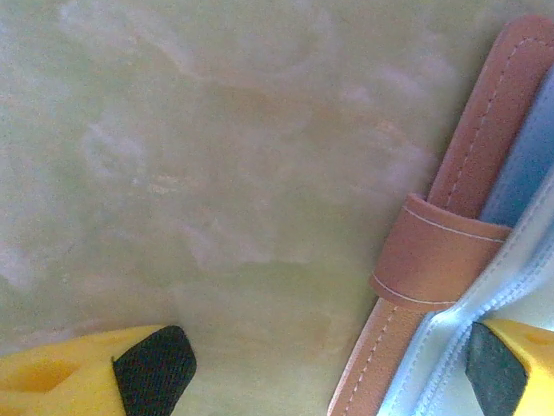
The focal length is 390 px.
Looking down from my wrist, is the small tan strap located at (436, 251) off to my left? no
